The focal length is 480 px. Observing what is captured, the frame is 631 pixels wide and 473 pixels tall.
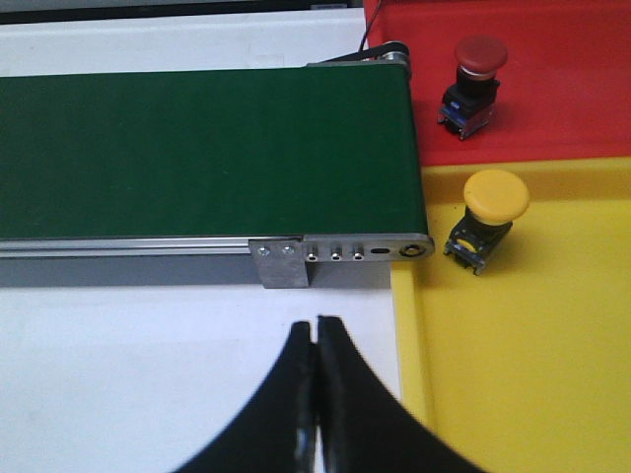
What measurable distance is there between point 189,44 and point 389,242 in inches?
13.32

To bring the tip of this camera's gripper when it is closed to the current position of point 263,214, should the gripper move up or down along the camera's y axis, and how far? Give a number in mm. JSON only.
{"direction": "up", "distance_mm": 39}

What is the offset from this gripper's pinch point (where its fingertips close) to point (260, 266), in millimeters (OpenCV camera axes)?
(-38, -4, 208)

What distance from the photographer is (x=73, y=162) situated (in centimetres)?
33.5

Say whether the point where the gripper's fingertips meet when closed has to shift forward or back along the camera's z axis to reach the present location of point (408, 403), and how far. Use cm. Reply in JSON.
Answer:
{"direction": "forward", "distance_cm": 16.3}

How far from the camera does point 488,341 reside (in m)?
0.325

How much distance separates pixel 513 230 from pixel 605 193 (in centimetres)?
7.8

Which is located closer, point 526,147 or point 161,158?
point 161,158

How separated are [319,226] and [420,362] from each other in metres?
0.102

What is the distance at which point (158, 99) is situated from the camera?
36.2 centimetres

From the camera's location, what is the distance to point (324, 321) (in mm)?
113

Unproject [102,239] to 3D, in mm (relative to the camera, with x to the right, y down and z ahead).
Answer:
(-131, 9, 304)

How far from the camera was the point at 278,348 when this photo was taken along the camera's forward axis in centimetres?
33.4

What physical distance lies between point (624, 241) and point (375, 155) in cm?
19.7

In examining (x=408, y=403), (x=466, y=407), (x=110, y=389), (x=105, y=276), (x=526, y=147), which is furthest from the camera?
(x=526, y=147)

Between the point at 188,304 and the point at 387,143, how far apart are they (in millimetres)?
183

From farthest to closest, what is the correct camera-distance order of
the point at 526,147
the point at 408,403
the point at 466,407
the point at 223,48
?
the point at 223,48
the point at 526,147
the point at 466,407
the point at 408,403

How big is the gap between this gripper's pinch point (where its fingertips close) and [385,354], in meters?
0.223

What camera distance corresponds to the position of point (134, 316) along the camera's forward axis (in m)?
0.351

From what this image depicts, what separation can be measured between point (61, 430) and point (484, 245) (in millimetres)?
298

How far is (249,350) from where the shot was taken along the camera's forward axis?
334 millimetres

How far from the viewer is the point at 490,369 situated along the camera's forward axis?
31.5cm

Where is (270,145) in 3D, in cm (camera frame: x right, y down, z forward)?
(-2.9, -5.5, 33.5)

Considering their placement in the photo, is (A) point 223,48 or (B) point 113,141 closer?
(B) point 113,141

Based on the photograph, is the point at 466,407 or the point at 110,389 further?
the point at 110,389

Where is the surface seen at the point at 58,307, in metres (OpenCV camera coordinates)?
(-0.186, 0.061, 0.359)

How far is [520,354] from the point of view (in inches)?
12.57
